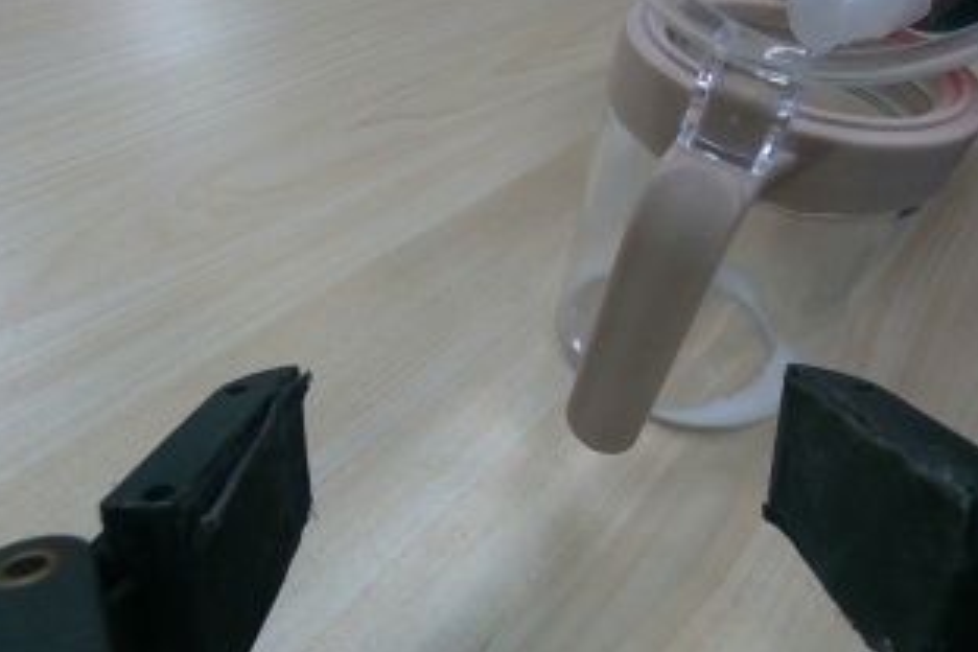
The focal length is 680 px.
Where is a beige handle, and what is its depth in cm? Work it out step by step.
Position in the image: (697, 195)
Endpoints: (608, 280), (690, 319)
Span in pixels = √((690 - 608)² + (319 - 280)²) = 91 px
True span ≈ 1.7 cm
Depth = focal length × true span / span in pixels = 680 × 1.7 / 91 = 12.7 cm
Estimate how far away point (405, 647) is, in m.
0.146
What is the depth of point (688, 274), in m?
0.123
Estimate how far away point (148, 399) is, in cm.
18.1
